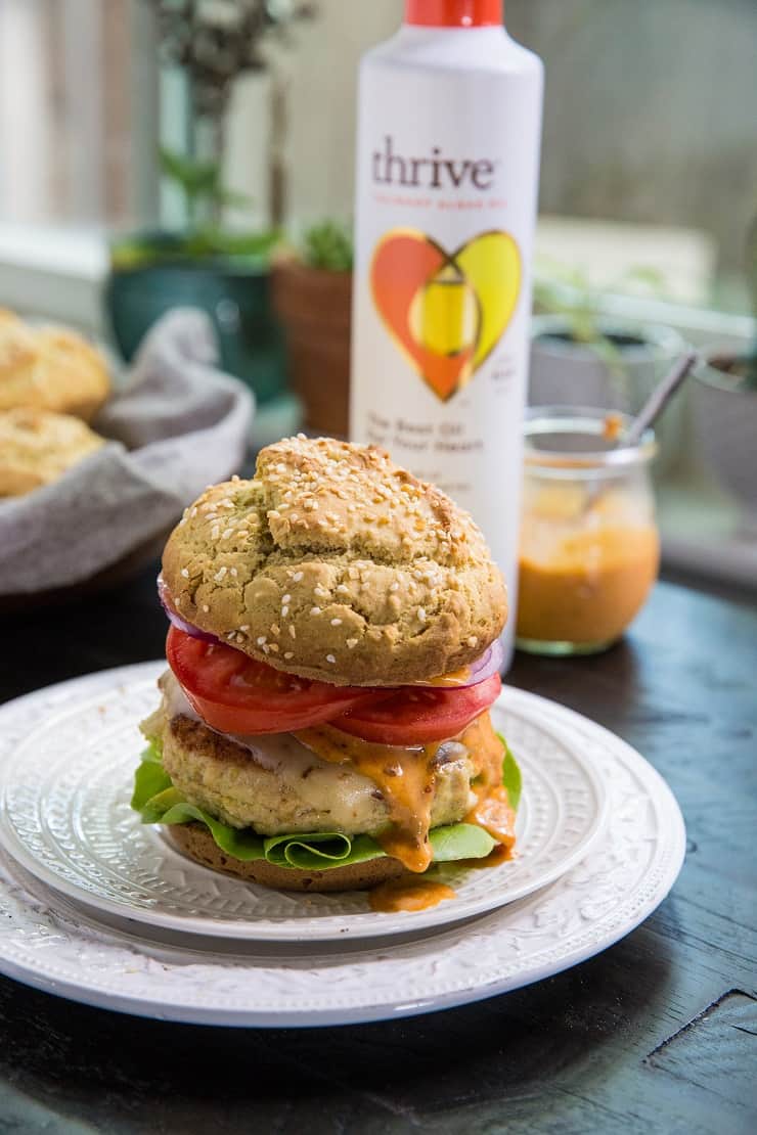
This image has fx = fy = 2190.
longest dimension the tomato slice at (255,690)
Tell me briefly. About 61 mm.
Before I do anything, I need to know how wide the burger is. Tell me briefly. I'd put it at 94 mm.
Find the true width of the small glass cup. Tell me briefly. About 51 mm across.
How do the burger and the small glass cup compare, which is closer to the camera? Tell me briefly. Going with the burger.
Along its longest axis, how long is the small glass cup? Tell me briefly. It's about 92 mm long.
